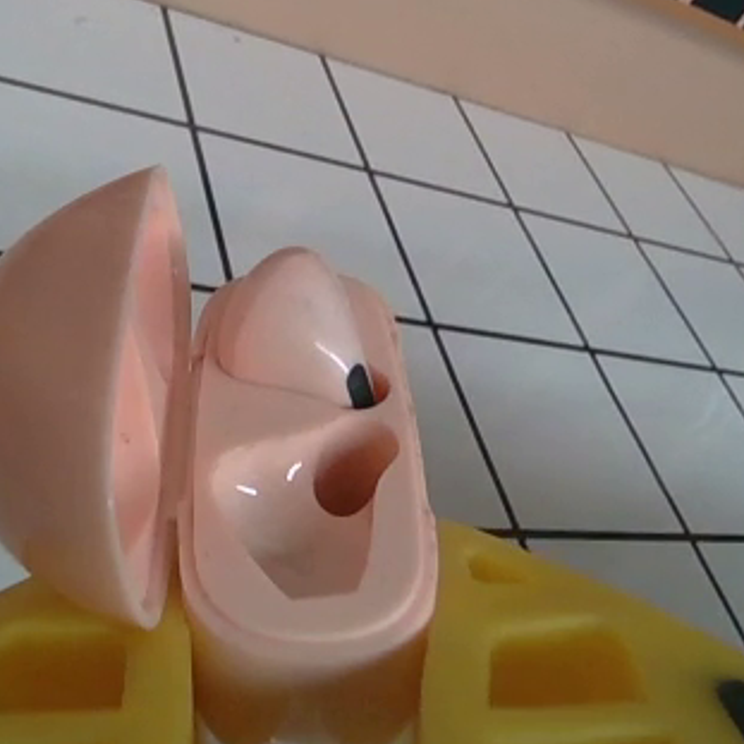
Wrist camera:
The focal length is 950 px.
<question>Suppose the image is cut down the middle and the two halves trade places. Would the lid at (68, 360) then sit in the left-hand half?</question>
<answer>No.</answer>
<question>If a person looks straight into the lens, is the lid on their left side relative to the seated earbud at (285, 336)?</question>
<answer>No.</answer>
